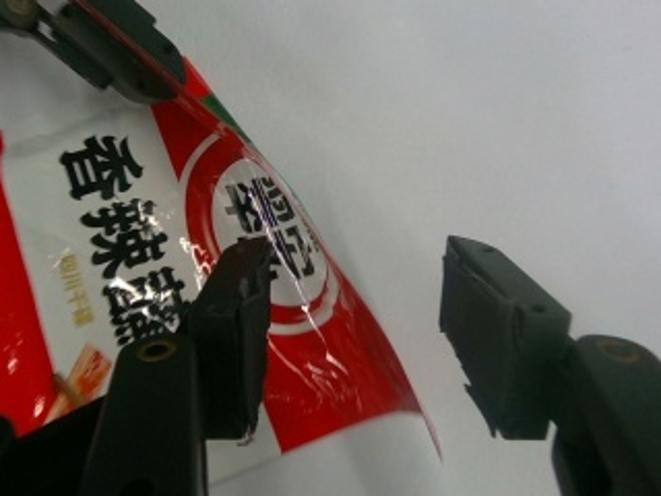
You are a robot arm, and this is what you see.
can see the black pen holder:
0.
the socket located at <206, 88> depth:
No socket visible.
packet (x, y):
<118, 280>
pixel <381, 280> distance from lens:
0.167 metres.
